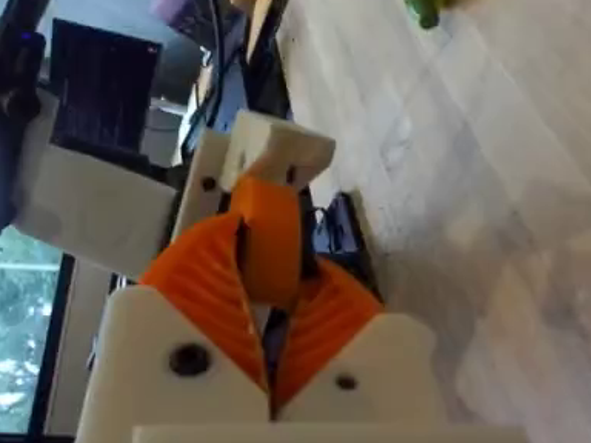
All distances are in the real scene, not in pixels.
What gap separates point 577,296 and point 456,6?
0.823 ft

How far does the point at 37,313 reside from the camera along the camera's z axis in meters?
3.12

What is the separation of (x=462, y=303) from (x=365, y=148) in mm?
211

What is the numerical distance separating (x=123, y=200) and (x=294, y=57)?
0.53m

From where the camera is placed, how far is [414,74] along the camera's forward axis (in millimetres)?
478

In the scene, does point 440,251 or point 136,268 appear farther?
point 440,251

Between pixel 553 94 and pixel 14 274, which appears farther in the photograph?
pixel 14 274

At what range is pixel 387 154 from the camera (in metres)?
0.50

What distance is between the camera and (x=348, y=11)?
0.64m

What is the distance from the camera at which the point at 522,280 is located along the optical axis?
33.0 centimetres

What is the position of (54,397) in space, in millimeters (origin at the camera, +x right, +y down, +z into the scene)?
(-1258, 921, 2889)

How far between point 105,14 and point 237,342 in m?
3.25

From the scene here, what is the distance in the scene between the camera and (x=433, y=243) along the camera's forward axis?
41.4 cm

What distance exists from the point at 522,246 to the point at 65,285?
3104 mm

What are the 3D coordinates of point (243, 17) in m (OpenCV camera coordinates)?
(-0.137, -0.538, 1.467)

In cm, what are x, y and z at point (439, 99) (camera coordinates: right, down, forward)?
(11.0, -9.4, 43.7)

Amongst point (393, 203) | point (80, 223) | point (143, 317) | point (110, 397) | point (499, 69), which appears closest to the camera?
point (110, 397)

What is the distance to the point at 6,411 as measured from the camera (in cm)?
299.1

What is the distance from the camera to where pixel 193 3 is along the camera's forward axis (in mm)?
1527

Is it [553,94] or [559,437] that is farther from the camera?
[553,94]

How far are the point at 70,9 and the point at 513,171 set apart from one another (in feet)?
10.26

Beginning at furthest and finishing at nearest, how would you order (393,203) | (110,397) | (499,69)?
(393,203)
(499,69)
(110,397)

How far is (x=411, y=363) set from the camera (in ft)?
0.48
